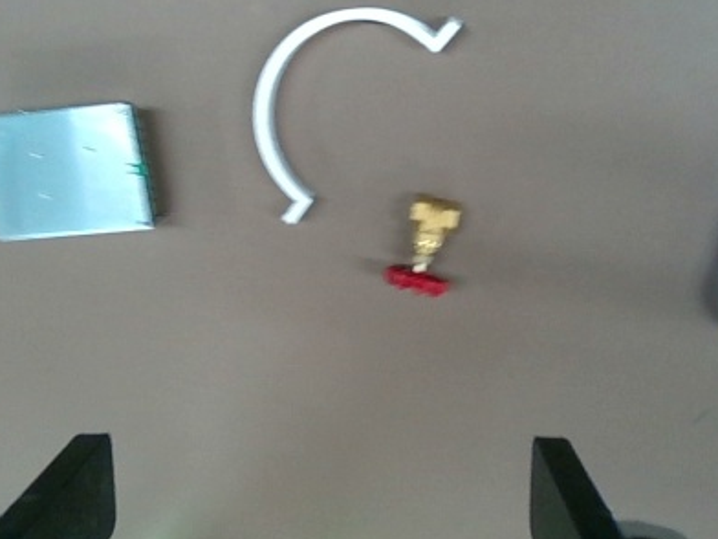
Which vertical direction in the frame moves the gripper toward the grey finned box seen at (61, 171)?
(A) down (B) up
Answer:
(B) up
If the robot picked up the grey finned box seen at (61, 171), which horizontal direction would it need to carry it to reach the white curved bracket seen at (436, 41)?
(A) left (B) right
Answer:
(B) right
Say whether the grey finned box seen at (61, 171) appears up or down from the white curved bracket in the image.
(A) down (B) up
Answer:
(A) down
